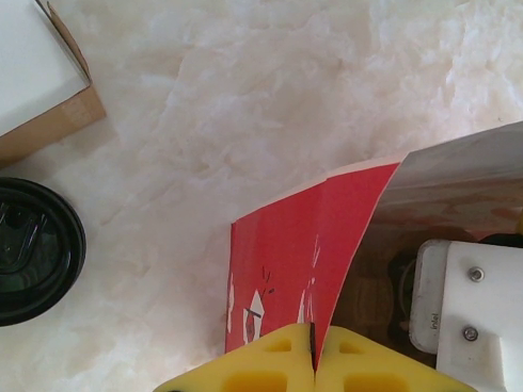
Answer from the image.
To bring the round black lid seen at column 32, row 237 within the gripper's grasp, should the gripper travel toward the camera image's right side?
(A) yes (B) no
(B) no
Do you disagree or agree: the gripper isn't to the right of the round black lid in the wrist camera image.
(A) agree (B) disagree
(B) disagree
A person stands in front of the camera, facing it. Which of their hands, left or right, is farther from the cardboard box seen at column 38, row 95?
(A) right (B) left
(B) left
